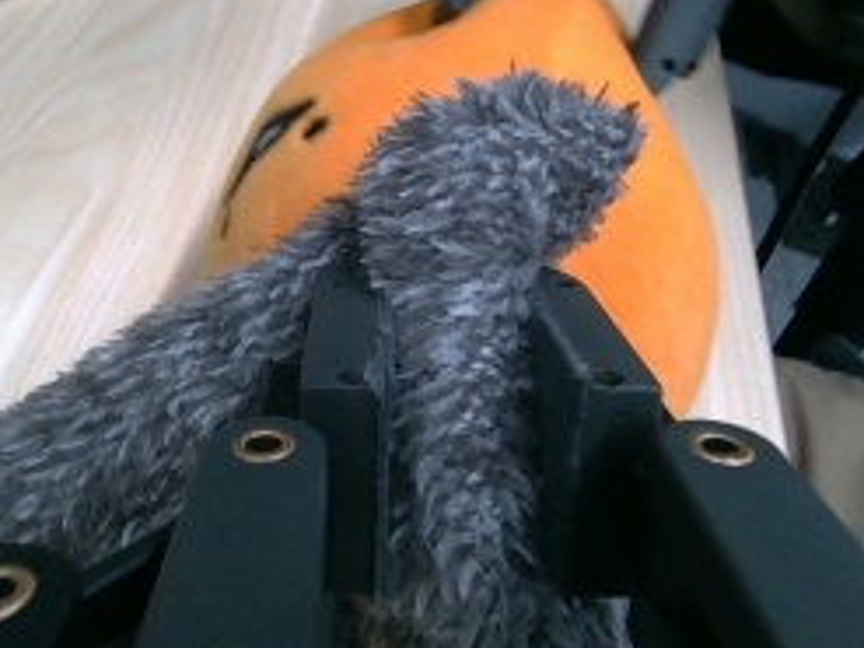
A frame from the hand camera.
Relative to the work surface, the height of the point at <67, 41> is 0.0 centimeters.
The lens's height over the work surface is 18.8 centimeters.
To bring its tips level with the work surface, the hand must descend 9.7 centimeters.
